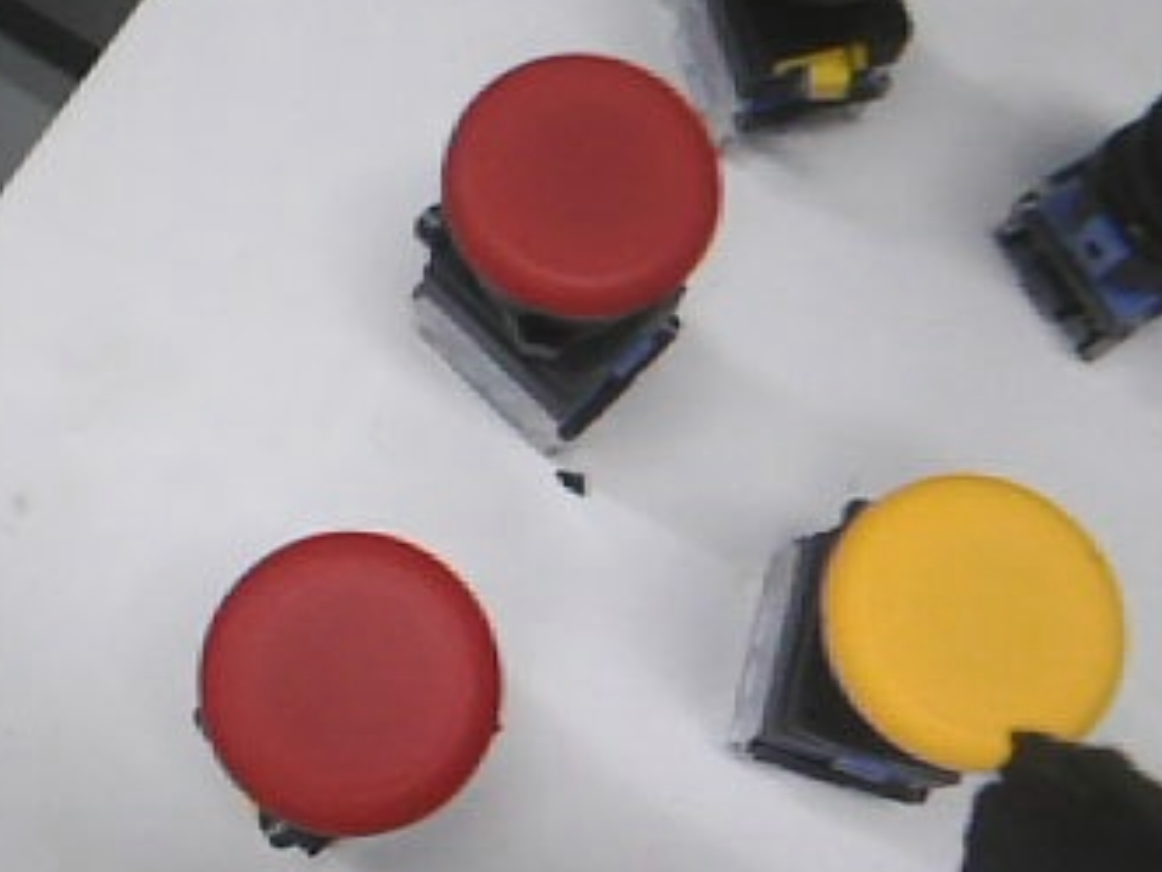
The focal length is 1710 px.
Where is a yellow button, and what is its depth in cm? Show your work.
Location: (967, 607)
Endpoints: (834, 669), (1111, 568)
Apparent span = sqrt((1111 - 834)^2 + (669 - 568)^2) = 295 px
Physical span: about 3.8 cm
Distance = focal length * physical span / apparent span = 1710 * 3.8 / 295 = 22.0 cm
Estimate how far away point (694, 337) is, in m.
0.31
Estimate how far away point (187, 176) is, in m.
0.31
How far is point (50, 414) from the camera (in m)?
0.30
